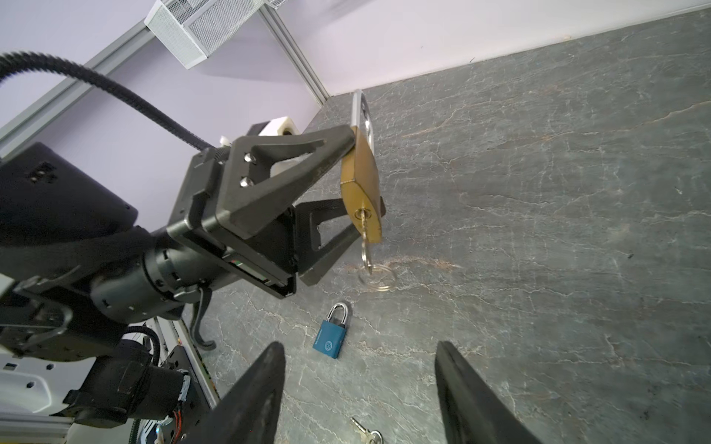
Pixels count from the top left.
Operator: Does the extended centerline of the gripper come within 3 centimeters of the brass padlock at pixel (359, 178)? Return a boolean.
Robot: false
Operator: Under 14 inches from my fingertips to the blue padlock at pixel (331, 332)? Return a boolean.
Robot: true
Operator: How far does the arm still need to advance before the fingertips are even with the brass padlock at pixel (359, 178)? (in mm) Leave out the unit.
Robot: 65
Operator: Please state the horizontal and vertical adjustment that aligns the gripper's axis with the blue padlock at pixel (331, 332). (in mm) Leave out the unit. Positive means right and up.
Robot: [-32, -182]
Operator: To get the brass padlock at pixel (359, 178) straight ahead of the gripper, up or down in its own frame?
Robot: up
